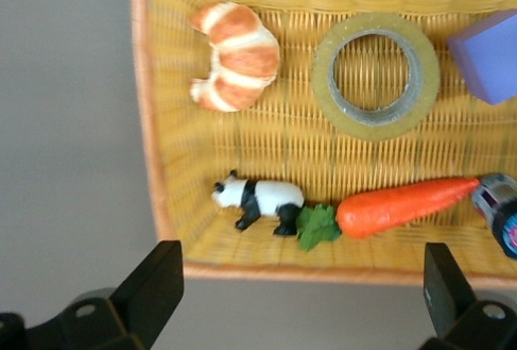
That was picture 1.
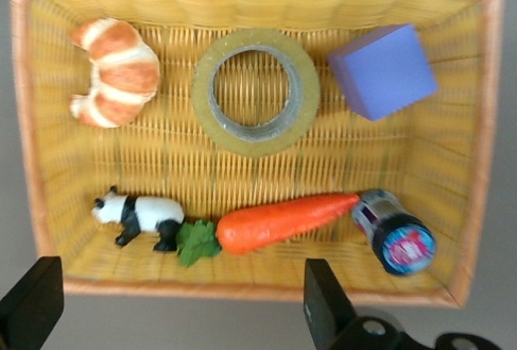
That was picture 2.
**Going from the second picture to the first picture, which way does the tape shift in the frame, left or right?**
right

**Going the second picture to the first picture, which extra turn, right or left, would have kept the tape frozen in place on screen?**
right

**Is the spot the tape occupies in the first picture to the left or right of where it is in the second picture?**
right

